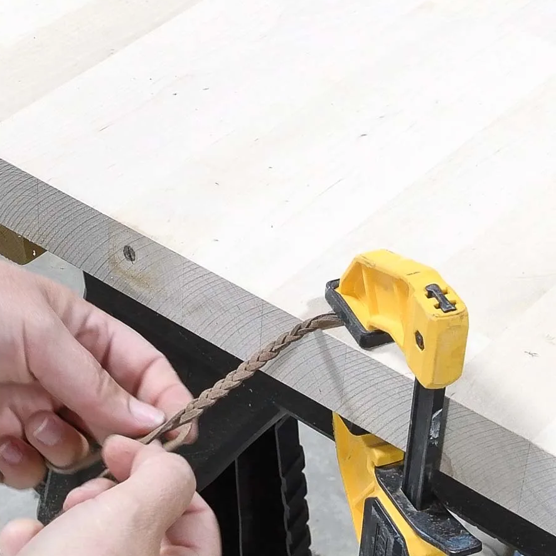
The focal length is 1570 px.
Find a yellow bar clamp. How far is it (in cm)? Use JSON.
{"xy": [408, 312], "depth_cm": 67.5}
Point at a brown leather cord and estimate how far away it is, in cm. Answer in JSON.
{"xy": [184, 412], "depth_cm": 79.1}
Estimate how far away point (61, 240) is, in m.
0.80
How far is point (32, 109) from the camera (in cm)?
82.1
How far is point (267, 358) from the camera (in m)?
0.74
